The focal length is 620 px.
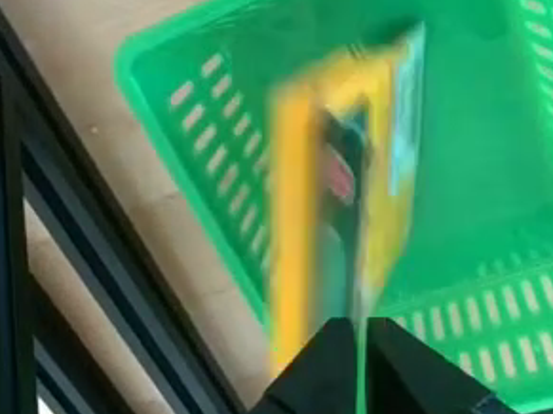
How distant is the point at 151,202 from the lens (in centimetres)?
24.1

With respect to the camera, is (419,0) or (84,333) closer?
(419,0)

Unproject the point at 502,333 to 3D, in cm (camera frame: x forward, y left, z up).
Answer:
(21.0, -7.9, -4.4)

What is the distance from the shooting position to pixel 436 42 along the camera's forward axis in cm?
19.6

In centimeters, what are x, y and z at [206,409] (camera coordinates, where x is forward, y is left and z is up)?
(26.9, 3.1, -9.0)

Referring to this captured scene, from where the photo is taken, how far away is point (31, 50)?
0.712 ft

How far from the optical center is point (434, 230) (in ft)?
0.75

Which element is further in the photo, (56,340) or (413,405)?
(56,340)

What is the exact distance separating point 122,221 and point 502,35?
0.498ft

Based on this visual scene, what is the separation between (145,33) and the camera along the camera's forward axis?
152 millimetres

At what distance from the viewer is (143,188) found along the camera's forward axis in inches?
9.40

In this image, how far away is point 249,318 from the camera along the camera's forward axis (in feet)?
0.87

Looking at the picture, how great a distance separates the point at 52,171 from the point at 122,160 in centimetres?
2.6

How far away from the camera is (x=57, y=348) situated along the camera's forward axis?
26.6cm

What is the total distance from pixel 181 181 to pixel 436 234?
105mm

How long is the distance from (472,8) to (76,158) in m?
0.14

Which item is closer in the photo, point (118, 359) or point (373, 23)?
point (373, 23)

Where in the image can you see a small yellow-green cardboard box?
(339,204)
